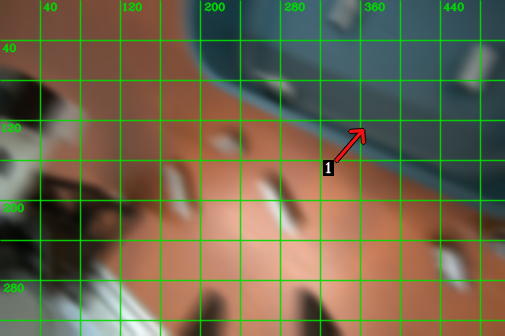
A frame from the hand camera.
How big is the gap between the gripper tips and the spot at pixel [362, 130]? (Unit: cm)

~13.6 cm

